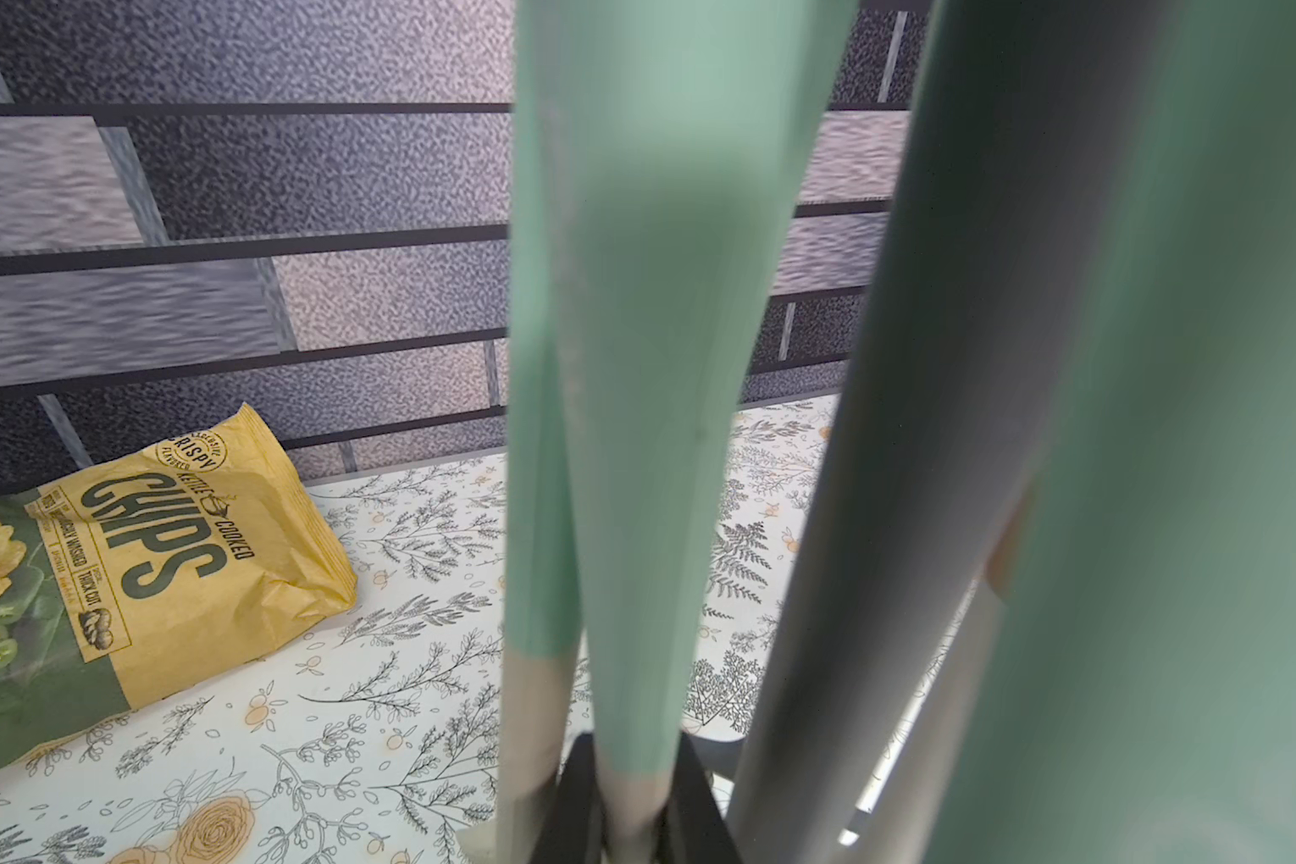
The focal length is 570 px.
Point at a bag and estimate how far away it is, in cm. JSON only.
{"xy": [18, 616], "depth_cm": 31.5}
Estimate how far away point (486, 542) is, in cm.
48.8
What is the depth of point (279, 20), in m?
0.393
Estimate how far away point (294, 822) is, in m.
0.317
